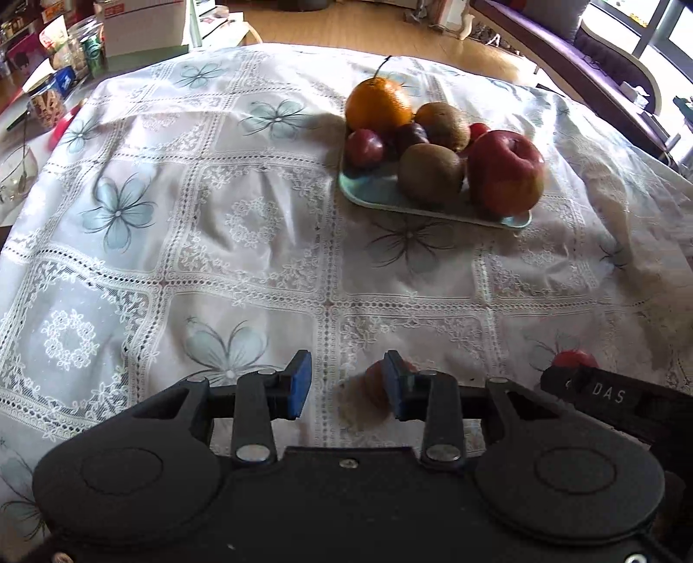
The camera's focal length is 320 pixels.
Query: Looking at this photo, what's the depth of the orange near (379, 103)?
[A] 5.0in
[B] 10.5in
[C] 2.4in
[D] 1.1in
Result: B
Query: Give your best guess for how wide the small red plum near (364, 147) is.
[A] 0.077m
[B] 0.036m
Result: B
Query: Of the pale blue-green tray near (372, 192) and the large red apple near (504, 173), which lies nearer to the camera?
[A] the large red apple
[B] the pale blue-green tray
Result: A
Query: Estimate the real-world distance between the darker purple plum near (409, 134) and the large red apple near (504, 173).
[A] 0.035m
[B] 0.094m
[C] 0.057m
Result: B
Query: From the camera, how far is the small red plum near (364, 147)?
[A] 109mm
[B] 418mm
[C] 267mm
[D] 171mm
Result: C
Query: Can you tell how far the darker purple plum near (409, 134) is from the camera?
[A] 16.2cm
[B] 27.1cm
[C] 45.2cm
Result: B
